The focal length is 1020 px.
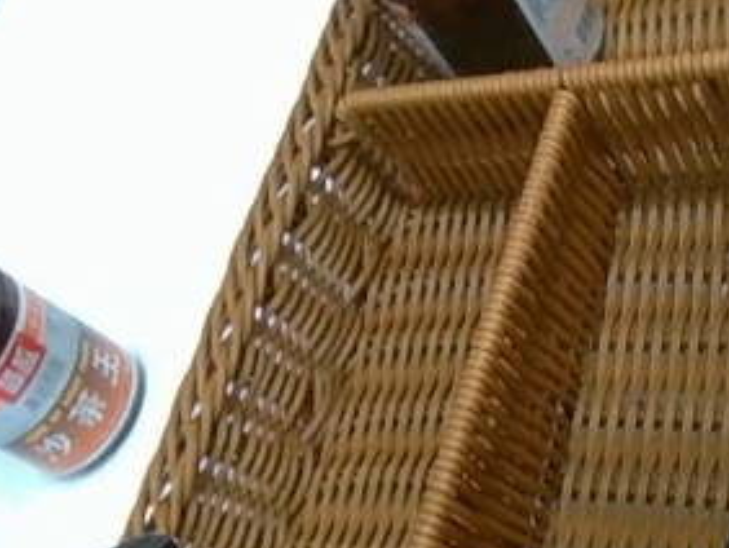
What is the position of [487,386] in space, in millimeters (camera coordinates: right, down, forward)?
(32, 29, 263)

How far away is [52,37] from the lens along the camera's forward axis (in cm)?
65.7

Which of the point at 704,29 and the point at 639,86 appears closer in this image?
the point at 639,86

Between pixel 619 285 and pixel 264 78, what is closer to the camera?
pixel 619 285

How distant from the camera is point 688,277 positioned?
305 millimetres

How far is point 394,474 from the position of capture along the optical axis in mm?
326

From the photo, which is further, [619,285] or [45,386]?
[45,386]

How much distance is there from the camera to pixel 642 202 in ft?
1.076

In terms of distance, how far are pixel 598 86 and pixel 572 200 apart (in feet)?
0.107

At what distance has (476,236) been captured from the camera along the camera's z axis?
1.184 feet

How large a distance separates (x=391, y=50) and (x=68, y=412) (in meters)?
0.185

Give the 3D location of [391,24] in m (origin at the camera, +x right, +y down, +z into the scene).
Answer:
(0.011, -0.091, 0.394)

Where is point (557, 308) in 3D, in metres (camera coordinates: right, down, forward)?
(0.056, 0.010, 0.291)

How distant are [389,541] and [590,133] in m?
0.140

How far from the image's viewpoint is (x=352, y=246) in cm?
36.8

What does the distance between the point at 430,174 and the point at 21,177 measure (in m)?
0.304

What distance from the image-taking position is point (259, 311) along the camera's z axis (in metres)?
0.338

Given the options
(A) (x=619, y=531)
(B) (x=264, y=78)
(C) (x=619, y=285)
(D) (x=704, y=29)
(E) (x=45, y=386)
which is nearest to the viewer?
(A) (x=619, y=531)

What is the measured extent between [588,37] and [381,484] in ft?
0.558

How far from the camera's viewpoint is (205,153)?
499 mm

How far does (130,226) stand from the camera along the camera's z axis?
50.2 cm

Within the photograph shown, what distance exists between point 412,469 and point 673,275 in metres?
0.102

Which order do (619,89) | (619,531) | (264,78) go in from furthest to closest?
(264,78) > (619,89) > (619,531)
